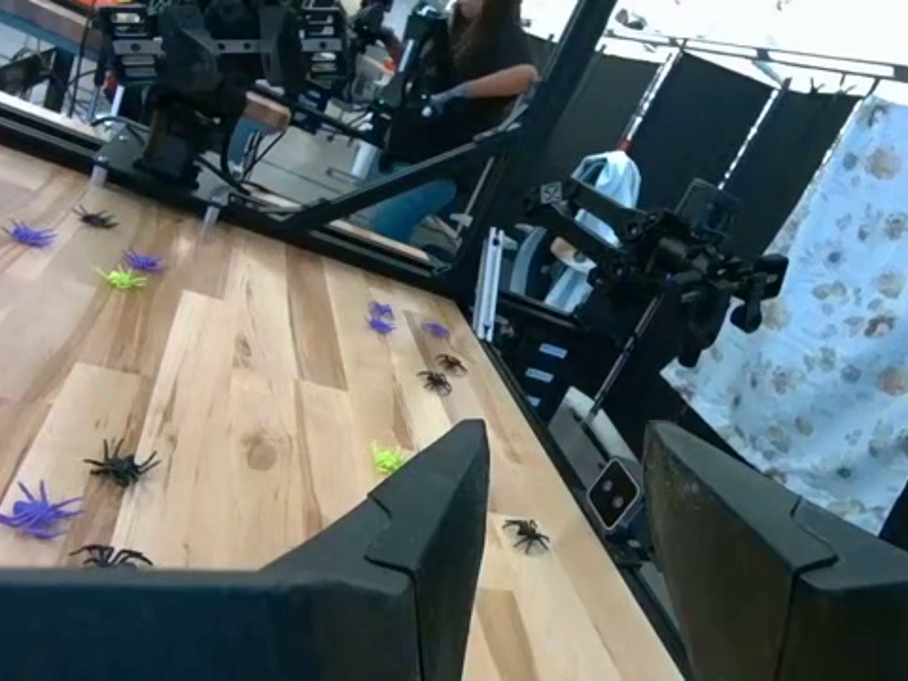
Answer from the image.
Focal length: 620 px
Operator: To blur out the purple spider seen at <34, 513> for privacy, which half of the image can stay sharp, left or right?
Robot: right
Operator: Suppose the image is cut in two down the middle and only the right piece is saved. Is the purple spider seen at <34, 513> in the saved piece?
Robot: no
